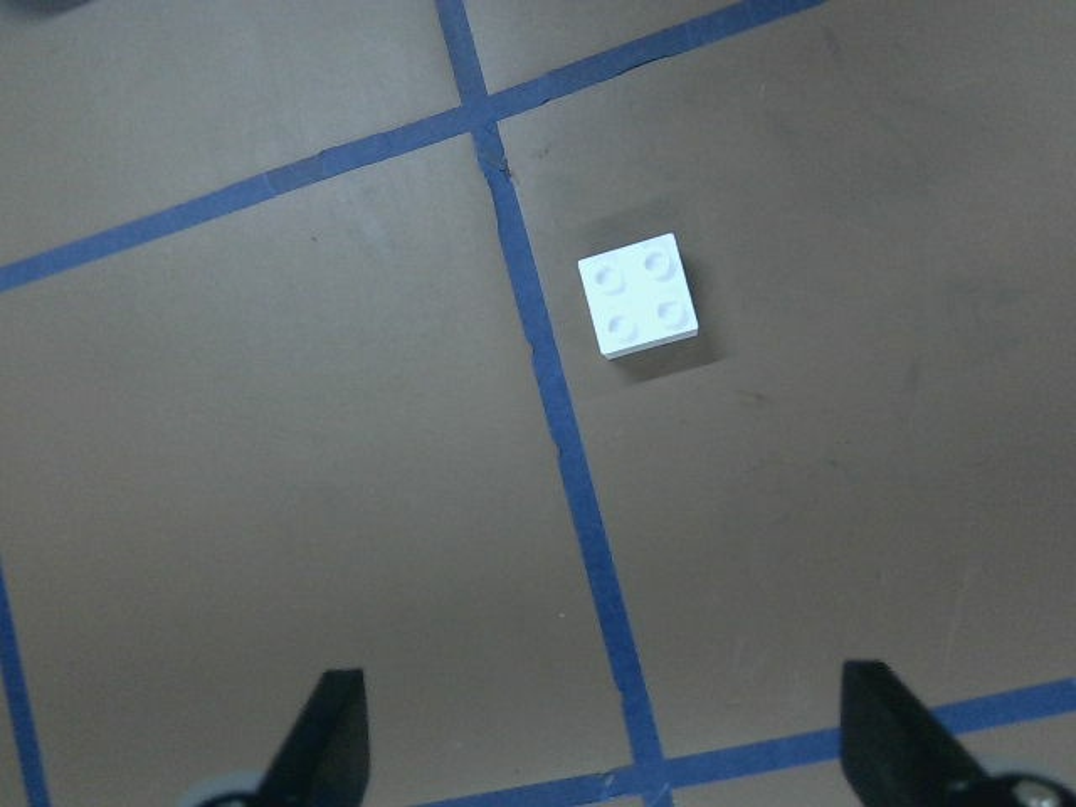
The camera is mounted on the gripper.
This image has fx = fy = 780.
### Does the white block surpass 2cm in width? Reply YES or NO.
YES

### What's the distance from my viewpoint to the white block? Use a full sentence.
The distance between the lens and the white block is 24.6cm.

